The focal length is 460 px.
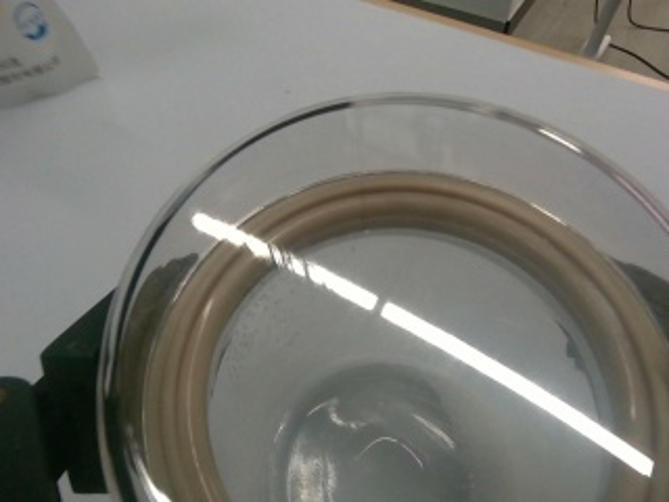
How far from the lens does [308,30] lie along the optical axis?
32.5 cm

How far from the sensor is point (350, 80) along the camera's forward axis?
0.28 metres

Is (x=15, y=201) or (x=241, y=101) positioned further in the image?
(x=241, y=101)

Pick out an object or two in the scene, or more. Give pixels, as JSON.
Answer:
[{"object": "jar", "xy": [429, 314]}]

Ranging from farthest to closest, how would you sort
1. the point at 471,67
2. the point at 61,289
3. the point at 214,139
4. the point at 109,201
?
the point at 471,67
the point at 214,139
the point at 109,201
the point at 61,289

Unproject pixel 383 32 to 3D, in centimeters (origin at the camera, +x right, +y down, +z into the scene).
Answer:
(3.5, -15.6, 32.2)

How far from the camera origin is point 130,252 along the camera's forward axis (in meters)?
0.21

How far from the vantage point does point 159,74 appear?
0.29m

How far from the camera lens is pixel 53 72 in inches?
10.61

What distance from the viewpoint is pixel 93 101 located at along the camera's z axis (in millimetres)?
275

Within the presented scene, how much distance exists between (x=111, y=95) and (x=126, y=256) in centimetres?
13.0

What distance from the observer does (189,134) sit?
0.26 metres

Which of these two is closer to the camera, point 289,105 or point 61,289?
point 61,289

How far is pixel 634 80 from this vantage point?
0.930 ft

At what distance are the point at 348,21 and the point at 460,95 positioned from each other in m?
0.12

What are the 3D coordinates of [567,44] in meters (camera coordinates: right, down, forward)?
(0.802, -0.708, 1.526)

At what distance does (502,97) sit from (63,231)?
9.83 inches

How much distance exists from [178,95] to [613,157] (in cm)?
25.1
